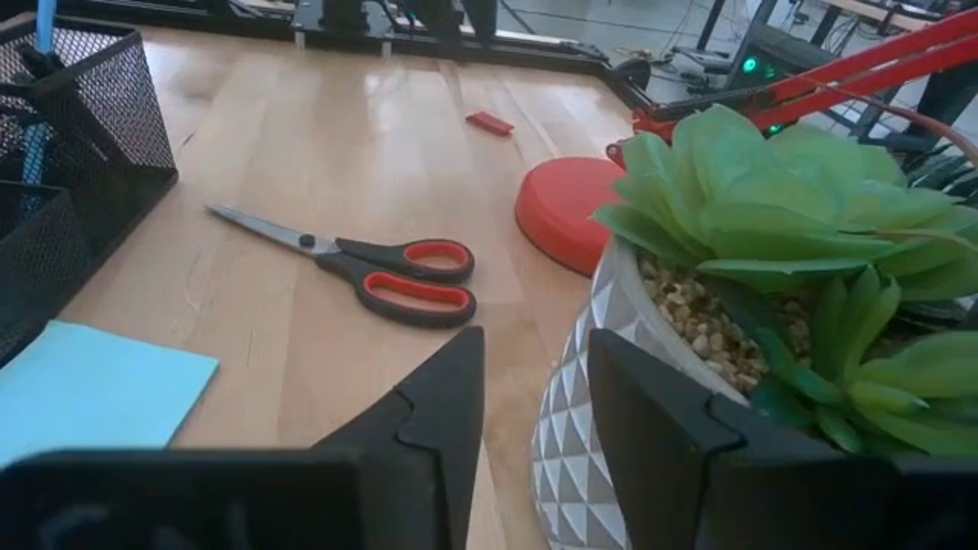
The distance separating the plant at (789, 208) from the fingertips is 70 millimeters.
The forward offset of the scissors from the gripper's fingertips along the gripper's pointing direction is 190 millimeters.
The lateral move that lines the hand up with the scissors is 81 millimeters left.
